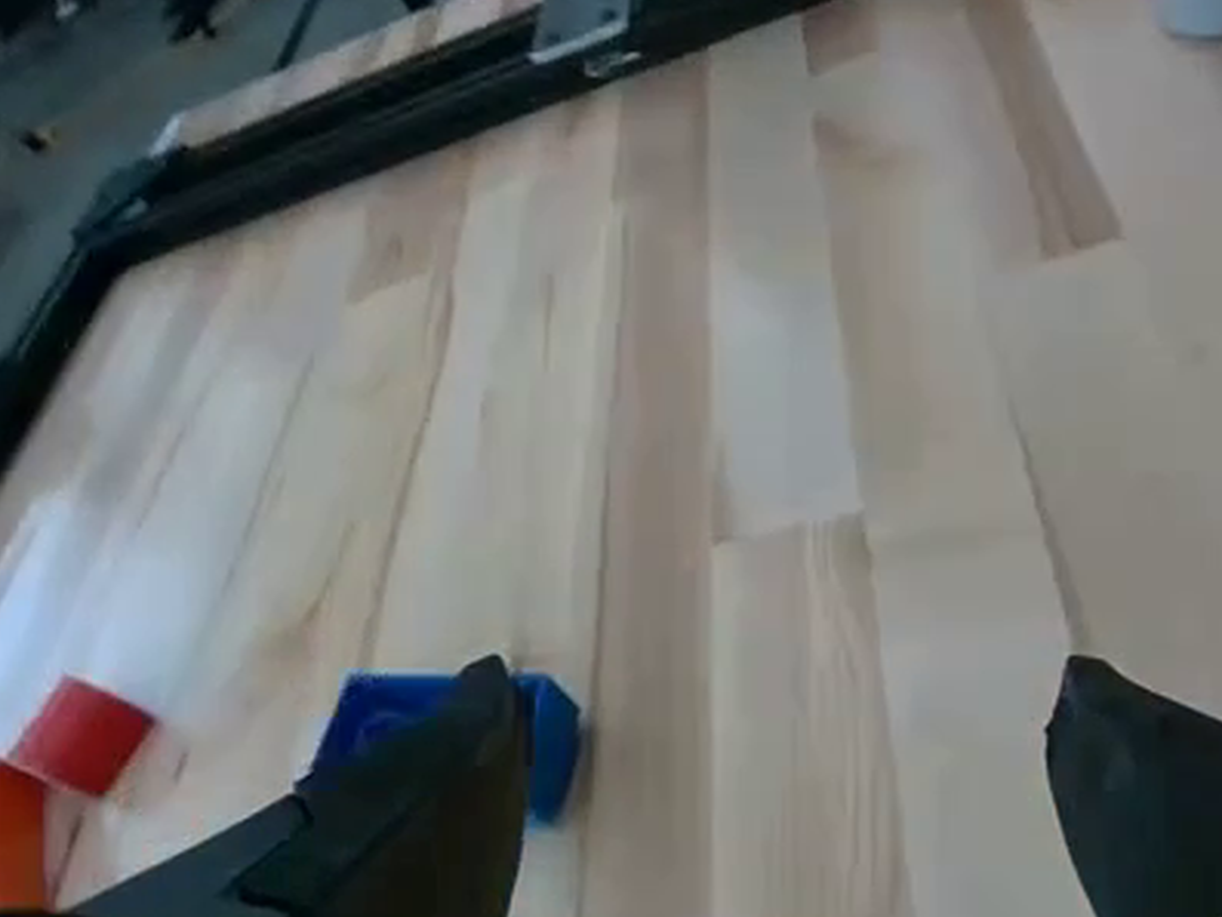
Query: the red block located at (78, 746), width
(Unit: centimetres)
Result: 3.1 cm.
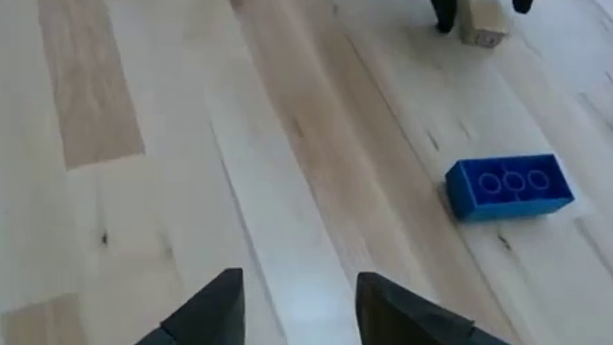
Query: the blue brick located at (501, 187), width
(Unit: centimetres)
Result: 3.5 cm.
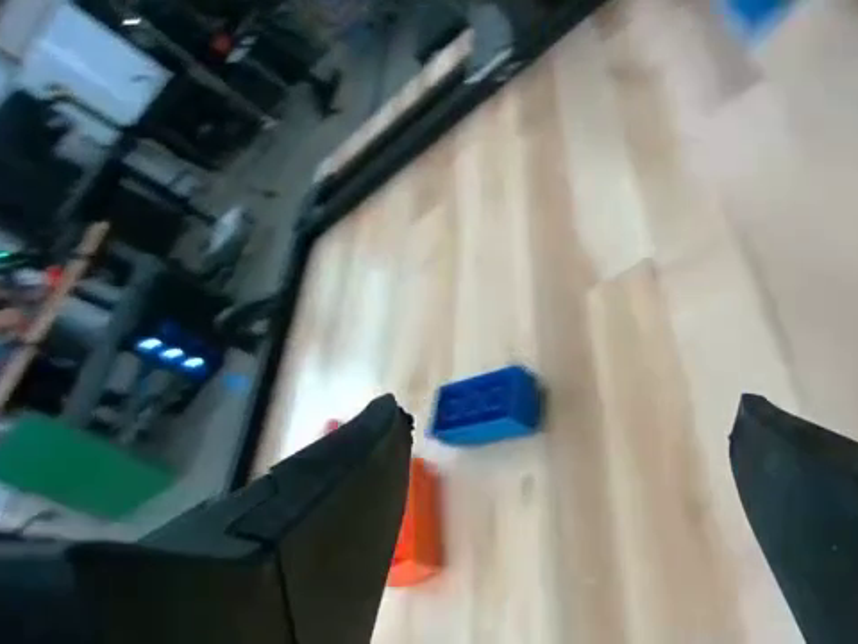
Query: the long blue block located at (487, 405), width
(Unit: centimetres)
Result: 3.7 cm.
